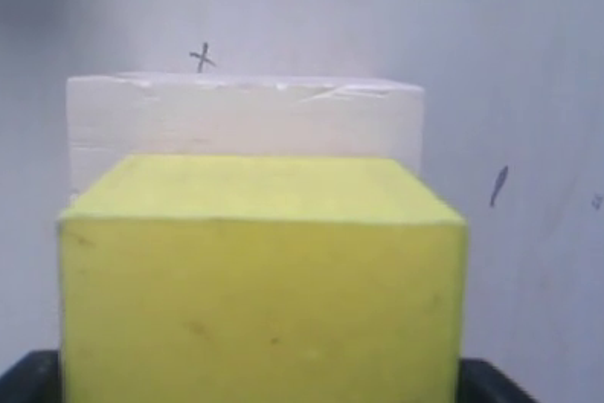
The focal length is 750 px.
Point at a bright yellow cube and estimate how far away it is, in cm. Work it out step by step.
Location: (263, 344)
Opposite edges: (64, 367), (456, 372)
Size in the image = √((456 - 64)² + (372 - 367)²) = 392 px
Real size ≈ 5.8 cm
Distance = focal length × real size / size in the image = 750 × 5.8 / 392 = 11.1 cm
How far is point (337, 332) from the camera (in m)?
0.11
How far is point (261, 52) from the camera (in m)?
0.24
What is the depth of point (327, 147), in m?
0.17
